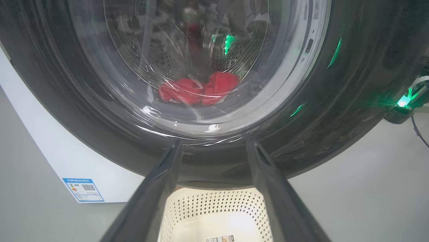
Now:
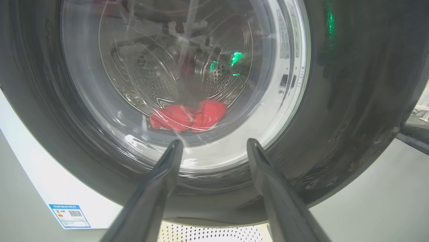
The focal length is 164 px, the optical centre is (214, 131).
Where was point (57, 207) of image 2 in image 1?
[70, 181]
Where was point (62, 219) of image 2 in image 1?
[76, 193]
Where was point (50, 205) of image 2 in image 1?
[64, 179]
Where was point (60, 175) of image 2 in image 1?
[72, 148]
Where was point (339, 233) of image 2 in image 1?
[348, 211]
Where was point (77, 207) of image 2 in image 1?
[90, 181]
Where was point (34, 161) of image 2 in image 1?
[45, 134]
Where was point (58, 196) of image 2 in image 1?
[71, 170]
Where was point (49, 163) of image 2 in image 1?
[60, 136]
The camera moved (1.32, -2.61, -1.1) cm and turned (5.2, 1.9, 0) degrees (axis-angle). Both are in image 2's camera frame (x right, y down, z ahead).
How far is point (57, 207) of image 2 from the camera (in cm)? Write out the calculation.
In image 1: (70, 181)
Lens distortion: too large to triangulate
Depth by eye ≈ 38.0 cm
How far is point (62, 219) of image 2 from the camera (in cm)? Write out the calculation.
In image 1: (76, 193)
Lens distortion: too large to triangulate
Depth by eye ≈ 40.7 cm
